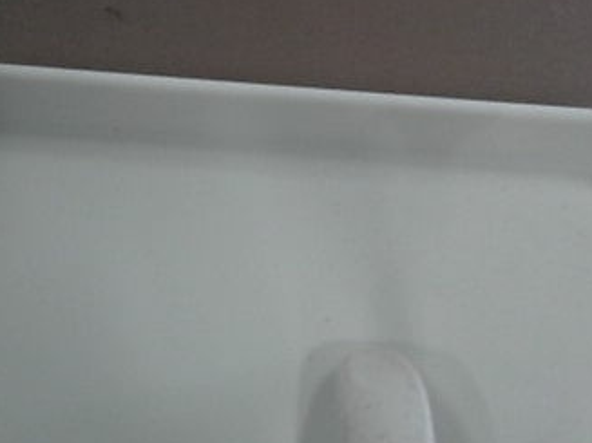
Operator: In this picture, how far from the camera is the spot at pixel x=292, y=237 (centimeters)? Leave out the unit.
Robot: 17.6
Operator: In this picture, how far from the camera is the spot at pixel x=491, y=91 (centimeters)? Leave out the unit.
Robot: 18.4
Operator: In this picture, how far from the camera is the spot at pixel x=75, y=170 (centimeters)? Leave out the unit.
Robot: 17.9
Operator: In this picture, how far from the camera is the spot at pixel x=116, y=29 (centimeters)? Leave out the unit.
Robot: 18.6
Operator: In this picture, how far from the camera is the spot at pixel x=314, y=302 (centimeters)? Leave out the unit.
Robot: 17.3
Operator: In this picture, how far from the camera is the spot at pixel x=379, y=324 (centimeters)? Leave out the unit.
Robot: 17.2
